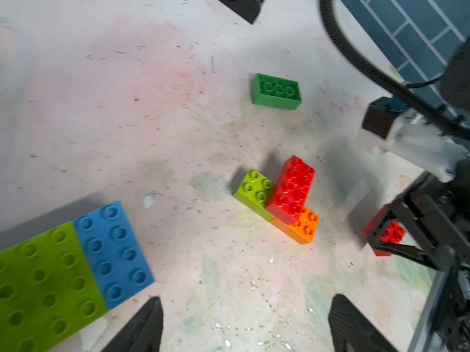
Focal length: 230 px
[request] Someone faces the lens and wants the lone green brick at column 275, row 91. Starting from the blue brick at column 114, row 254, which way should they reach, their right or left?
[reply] left
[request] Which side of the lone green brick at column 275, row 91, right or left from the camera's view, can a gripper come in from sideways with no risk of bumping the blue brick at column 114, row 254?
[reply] right
